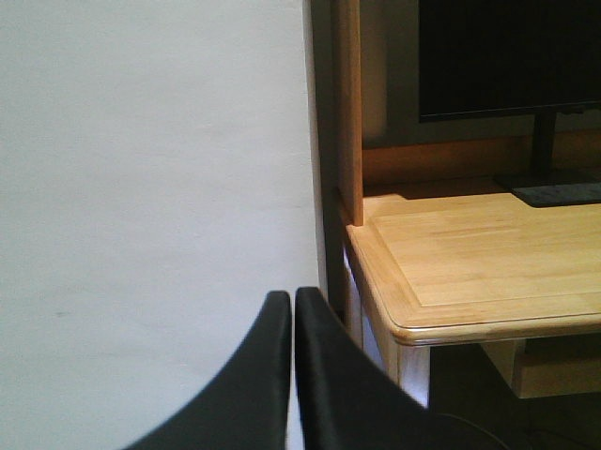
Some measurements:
- distance between the surface at x=520, y=67 and the surface at x=253, y=159 (mm): 481
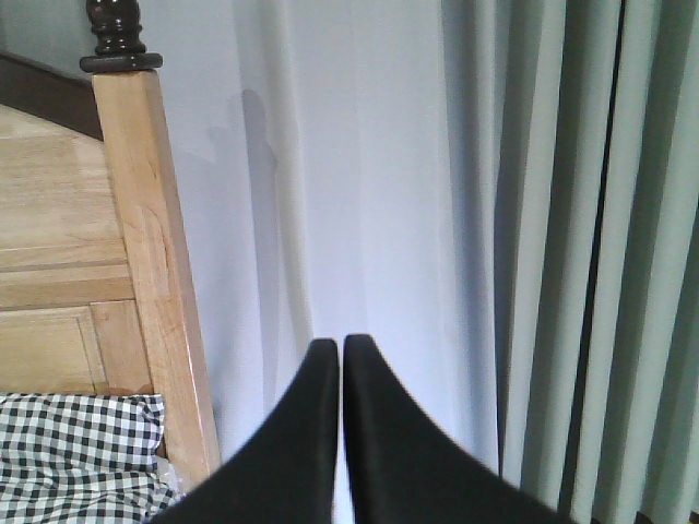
- distance between the surface at x=558, y=273 and the surface at x=180, y=278 (mm): 645
